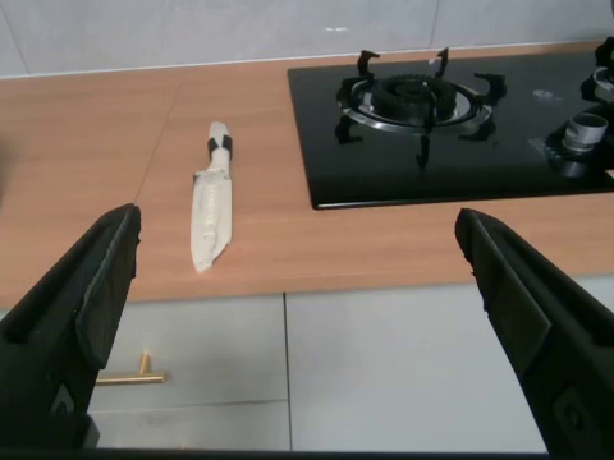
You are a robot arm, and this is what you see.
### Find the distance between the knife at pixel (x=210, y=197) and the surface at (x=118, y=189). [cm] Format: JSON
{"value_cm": 11.6}

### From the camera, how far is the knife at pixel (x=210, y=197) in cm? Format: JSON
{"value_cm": 42.9}

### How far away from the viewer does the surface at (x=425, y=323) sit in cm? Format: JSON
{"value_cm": 48.5}

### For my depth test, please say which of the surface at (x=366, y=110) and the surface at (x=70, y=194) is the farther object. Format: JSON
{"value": "surface at (x=366, y=110)"}

